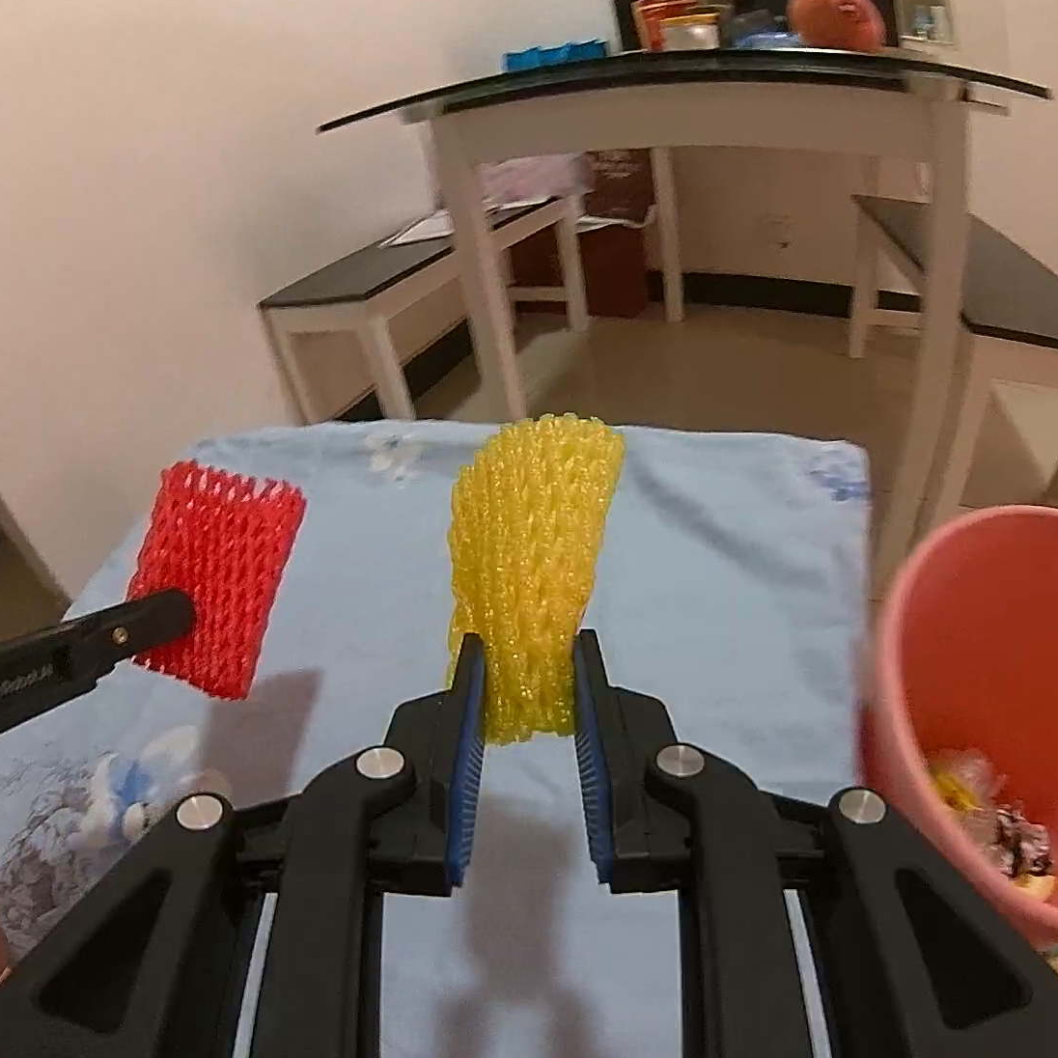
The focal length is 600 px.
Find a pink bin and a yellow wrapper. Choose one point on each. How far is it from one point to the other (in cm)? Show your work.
Pink bin: at (994, 602), depth ~ 24.9 cm
Yellow wrapper: at (533, 497), depth ~ 14.0 cm
Gap in the image plane ~ 25.9 cm
Depth gap = 24.9 - 14.0 = 10.9 cm
Distance = sqrt(gap in the image plane**2 + depth gap**2) = sqrt(25.9**2 + 10.9**2) = 28.1 cm
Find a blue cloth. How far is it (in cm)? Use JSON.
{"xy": [533, 986], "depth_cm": 15.3}
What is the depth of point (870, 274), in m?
1.290
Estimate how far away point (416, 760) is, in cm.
8.1
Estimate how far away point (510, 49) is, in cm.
148.7
